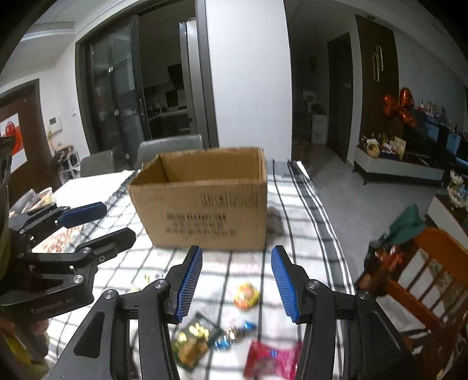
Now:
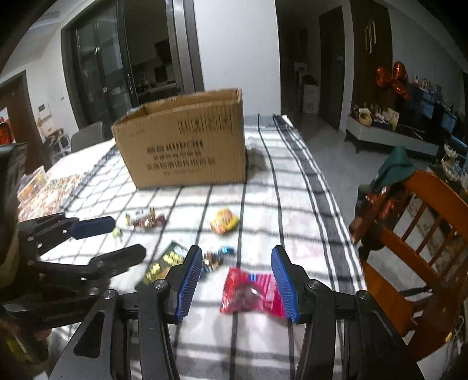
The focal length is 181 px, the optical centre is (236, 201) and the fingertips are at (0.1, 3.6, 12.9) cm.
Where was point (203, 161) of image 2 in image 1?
[224, 232]
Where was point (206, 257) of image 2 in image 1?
[231, 330]
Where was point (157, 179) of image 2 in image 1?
[175, 240]
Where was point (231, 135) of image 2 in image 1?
[255, 212]
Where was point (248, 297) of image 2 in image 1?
[269, 368]
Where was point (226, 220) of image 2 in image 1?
[248, 296]
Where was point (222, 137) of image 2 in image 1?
[246, 213]
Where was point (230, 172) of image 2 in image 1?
[250, 242]
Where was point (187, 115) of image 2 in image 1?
[211, 191]
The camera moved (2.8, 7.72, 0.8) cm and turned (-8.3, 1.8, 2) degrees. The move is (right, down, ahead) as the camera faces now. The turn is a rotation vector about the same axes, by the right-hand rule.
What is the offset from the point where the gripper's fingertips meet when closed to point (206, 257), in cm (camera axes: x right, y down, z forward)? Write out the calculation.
Match in image 1: (231, 330)
Lens distortion: too large to triangulate
Depth by eye ~ 21.0 cm
Right of the camera ~ -3.7 cm
Down from the camera ~ 6.9 cm
From the fingertips = (right, down, depth) - fingertips = (-3.7, 6.9, 21.0) - (0.1, 3.6, 12.9) = (-3.8, 3.3, 8.1) cm
Between the fingers? no
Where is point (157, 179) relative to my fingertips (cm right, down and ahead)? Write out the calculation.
Match in image 1: (175, 240)
Lens distortion: too large to triangulate
Depth by eye ~ 32.6 cm
Right of the camera ~ -15.4 cm
Down from the camera ~ -4.4 cm
From the fingertips = (right, down, depth) - fingertips = (-15.4, -4.4, 32.6) - (0.1, 3.6, 12.9) = (-15.5, -8.0, 19.7) cm
Between the fingers? no
